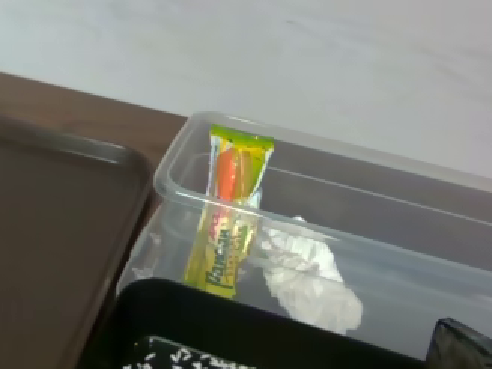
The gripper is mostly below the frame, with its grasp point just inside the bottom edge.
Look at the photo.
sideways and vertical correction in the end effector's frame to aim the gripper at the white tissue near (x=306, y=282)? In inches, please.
You'd move 3.4 in right and 4.8 in down.
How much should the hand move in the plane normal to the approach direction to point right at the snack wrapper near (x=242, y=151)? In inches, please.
Shift 1.8 in right and 2.0 in down.
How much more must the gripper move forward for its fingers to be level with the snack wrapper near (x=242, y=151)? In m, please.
About 0.257 m, forward only.
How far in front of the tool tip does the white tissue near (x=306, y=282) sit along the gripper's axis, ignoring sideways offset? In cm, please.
20.1 cm ahead.
